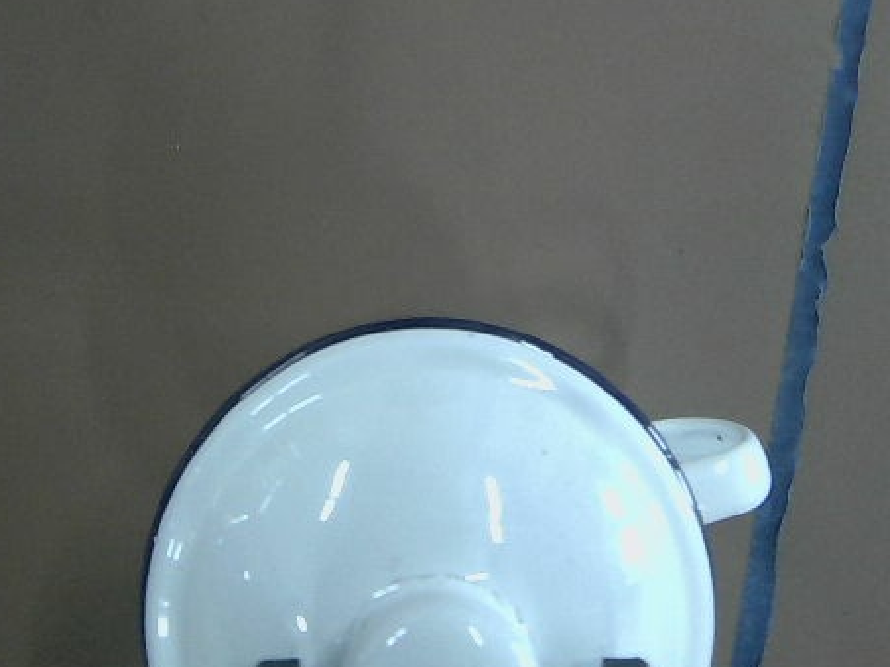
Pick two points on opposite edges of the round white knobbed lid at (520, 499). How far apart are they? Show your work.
Physical size ≈ 13.4 cm
Edges: (162, 499), (762, 499)
Size in pixels = 762 - 162 = 600 px
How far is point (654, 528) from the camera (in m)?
0.175
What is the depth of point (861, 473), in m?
0.279
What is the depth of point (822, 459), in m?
0.279
